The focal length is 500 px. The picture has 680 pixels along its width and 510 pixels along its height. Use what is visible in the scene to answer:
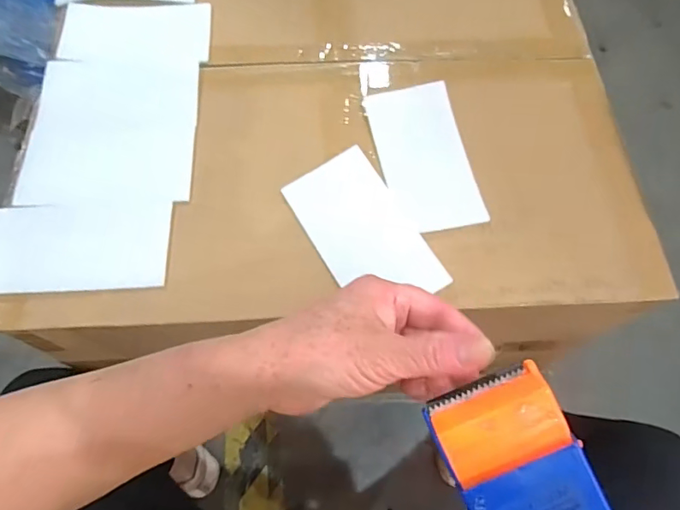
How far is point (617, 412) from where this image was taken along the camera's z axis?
0.94 m

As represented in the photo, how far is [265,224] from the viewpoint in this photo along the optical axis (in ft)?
1.38

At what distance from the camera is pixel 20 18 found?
2.892 ft

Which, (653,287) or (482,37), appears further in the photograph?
(482,37)

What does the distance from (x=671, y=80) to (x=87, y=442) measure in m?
1.47

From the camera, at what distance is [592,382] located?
97.6cm

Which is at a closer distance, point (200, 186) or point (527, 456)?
point (527, 456)

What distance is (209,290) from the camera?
396 millimetres

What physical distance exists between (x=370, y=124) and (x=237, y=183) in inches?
5.20

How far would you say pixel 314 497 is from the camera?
827mm

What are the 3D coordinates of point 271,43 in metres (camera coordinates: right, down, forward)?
(-0.072, -0.222, 0.526)

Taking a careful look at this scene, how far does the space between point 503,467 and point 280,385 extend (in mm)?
109

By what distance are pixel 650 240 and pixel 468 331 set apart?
0.25 metres

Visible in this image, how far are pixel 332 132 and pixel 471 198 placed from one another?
140 mm

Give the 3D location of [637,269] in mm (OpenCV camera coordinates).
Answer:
(244, 12, 411)

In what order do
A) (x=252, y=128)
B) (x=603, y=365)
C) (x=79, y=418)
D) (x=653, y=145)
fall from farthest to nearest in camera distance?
(x=653, y=145)
(x=603, y=365)
(x=252, y=128)
(x=79, y=418)

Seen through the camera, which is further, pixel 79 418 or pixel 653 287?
pixel 653 287

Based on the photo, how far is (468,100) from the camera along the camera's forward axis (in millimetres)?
463

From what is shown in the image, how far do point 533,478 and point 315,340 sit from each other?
4.60 inches

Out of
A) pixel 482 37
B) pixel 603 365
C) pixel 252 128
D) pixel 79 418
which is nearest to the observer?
pixel 79 418

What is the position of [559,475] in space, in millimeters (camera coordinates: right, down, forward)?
(99, 99, 225)

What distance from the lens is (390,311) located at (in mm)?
258

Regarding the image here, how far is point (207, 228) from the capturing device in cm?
41.8
